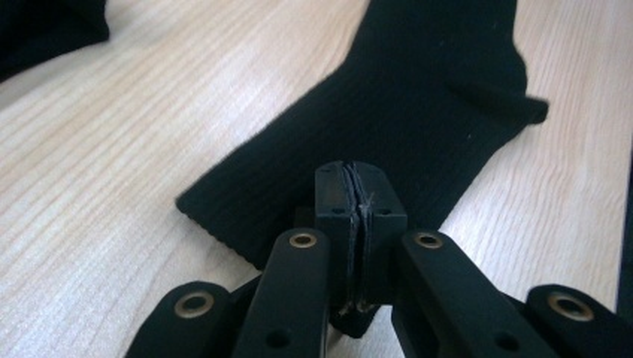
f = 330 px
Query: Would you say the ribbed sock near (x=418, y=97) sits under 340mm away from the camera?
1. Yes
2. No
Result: 1
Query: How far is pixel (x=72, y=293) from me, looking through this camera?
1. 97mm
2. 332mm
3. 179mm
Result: 1
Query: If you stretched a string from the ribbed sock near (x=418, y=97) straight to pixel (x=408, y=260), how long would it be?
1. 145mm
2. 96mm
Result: 2
